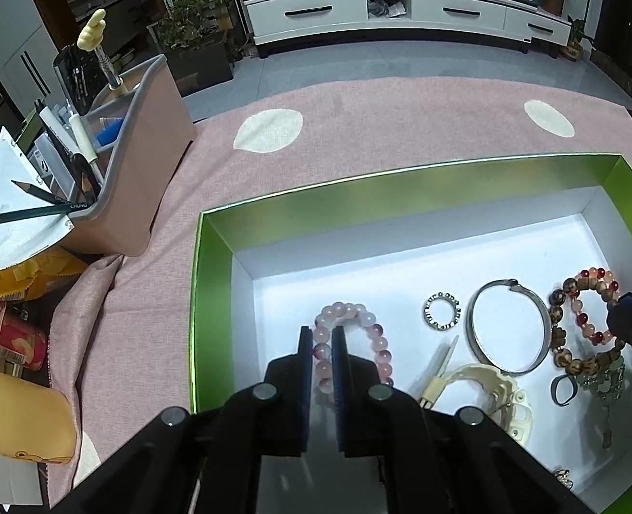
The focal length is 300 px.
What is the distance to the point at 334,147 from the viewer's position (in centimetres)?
24.3

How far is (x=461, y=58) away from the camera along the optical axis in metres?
1.165

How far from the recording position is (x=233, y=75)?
1.296 m

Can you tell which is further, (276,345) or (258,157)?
(258,157)

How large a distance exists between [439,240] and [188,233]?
0.185m

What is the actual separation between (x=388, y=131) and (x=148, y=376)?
27.7 cm

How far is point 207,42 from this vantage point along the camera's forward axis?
1139mm

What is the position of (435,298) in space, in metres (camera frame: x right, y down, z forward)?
(0.071, 0.024, 0.164)

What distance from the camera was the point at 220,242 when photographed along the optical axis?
141mm

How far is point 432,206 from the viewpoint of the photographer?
146mm

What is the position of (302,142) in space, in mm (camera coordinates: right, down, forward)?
(-12, -103, 251)

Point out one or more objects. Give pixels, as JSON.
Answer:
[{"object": "pink bead bracelet", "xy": [375, 329]}]

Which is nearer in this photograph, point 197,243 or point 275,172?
point 197,243

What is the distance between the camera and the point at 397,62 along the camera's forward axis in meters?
1.162

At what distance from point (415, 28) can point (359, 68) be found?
533mm

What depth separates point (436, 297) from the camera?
16.3 cm

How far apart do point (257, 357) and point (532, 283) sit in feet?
0.597
